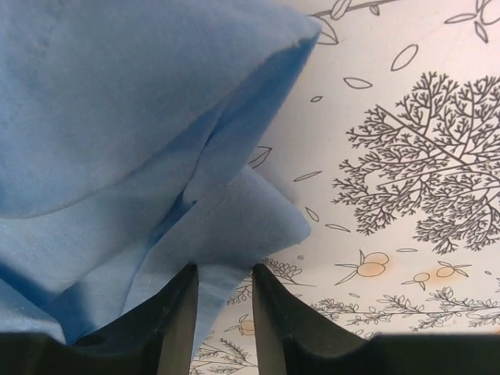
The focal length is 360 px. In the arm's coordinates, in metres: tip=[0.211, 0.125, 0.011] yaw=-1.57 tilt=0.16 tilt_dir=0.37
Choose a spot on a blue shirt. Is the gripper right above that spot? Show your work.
Blue shirt: pixel (227, 222)
Where the gripper would land: (224, 271)
Gap right in the image ≈ 0.002 m
Gap up in the image ≈ 0.029 m
Image right, in the arm's axes = (cos(yaw), sin(yaw)) = (cos(-1.57), sin(-1.57)) = (0.001, -1.000)
Image up, in the arm's axes = (-sin(yaw), cos(yaw)) = (1.000, 0.001)
Move = gap right · image right + gap up · image up = 0.002 · (0.001, -1.000) + 0.029 · (1.000, 0.001) = (0.029, -0.002) m
Target = tip + move = (0.211, 0.125) + (0.029, -0.002) = (0.240, 0.123) m
Distance to move = √(0.029² + (-0.002)²) = 0.029 m
Lined up (within 0.02 m)? 0.029 ≥ 0.02, so no
